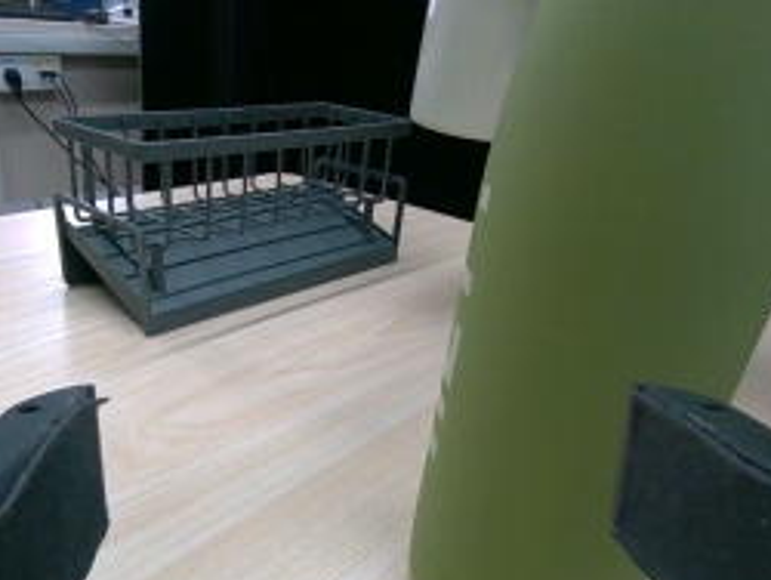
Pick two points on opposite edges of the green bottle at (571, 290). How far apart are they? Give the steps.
Physical size ≈ 6.4 cm
Edges: (470, 255), (749, 353)
Size in the image = √((749 − 470)² + (353 − 255)²) = 296 px
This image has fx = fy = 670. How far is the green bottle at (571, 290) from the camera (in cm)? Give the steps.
Distance = focal length × physical size / size in the image = 670 × 6.4 / 296 = 14.5 cm
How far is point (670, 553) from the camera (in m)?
0.086
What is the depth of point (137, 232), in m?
0.350
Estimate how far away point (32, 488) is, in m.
0.075
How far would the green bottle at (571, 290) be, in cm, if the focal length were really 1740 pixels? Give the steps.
Distance = focal length × physical size / size in the image = 1740 × 6.4 / 296 = 37.6 cm
